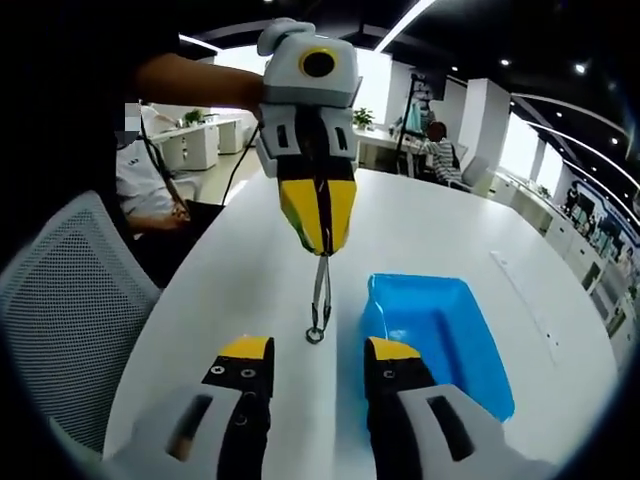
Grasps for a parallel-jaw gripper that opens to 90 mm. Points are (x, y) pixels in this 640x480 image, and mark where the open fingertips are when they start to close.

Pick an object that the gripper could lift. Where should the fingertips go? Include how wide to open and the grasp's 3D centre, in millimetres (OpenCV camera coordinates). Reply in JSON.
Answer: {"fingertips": [[289, 294], [351, 283]], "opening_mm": 49, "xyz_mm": [1, 33, 157]}

